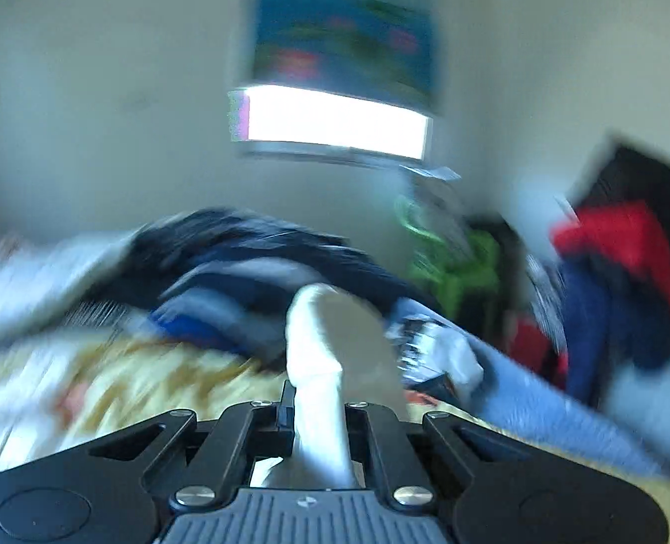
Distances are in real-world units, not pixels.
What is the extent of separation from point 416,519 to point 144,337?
64.2 centimetres

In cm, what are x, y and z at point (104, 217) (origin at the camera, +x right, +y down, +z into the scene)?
(-115.3, -29.8, 161.5)

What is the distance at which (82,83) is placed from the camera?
4.559ft

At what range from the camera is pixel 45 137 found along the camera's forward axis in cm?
138.4

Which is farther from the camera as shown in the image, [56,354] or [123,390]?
[56,354]

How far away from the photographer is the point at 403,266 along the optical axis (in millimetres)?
2258

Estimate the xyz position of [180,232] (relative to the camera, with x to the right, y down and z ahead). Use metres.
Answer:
(-0.347, -0.094, 0.791)

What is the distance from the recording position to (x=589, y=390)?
36.61 inches

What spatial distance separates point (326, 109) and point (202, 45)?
756 millimetres

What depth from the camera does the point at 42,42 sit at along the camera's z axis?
3.977ft

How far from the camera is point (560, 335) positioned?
107.1 cm

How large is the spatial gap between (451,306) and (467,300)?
124mm

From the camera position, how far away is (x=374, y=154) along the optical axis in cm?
205.4

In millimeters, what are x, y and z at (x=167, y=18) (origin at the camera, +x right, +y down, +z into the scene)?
(-823, -1347, 1454)

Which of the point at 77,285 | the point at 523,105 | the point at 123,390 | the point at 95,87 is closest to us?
the point at 123,390

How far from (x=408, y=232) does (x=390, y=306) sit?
4.472 feet

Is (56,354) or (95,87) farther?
(95,87)

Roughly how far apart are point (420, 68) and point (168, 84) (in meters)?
1.442

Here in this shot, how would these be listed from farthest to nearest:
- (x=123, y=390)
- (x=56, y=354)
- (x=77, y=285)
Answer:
(x=77, y=285) > (x=56, y=354) > (x=123, y=390)

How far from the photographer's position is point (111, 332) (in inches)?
24.91

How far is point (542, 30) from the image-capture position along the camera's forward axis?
1.751 m

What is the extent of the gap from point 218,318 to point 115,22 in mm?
1885

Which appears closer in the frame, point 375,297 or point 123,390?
point 123,390
